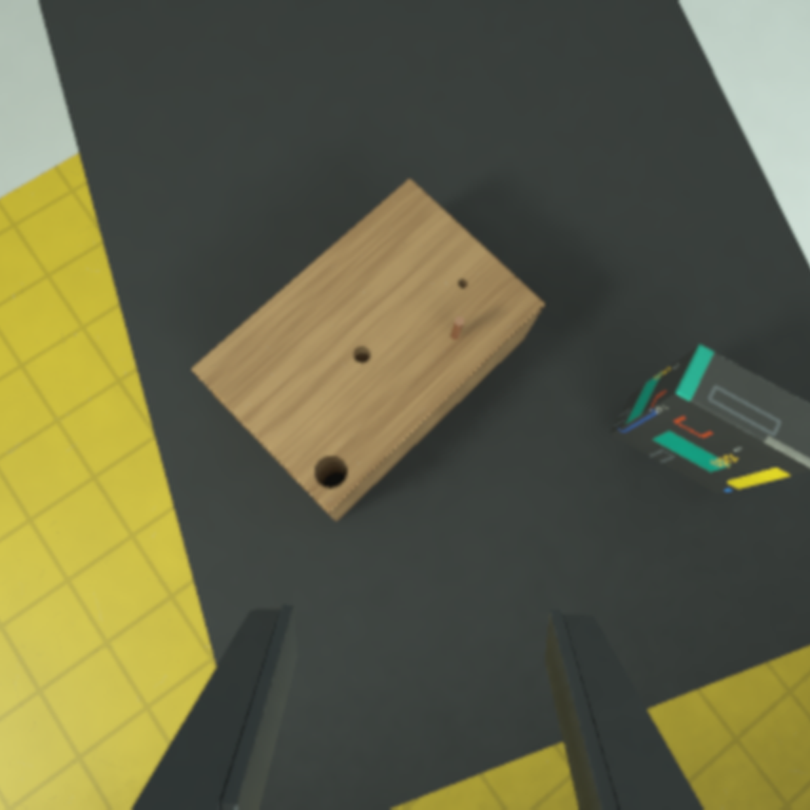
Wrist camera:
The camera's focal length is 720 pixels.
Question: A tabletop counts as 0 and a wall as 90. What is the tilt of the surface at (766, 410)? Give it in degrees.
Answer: 0

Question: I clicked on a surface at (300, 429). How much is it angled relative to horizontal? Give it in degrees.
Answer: 0

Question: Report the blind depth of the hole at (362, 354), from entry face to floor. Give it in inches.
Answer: 0.5

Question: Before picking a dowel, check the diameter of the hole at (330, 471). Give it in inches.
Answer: 0.7

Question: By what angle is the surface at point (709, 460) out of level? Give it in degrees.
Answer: 90

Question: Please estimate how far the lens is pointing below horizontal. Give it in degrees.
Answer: 76

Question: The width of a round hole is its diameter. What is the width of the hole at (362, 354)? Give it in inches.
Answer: 0.4

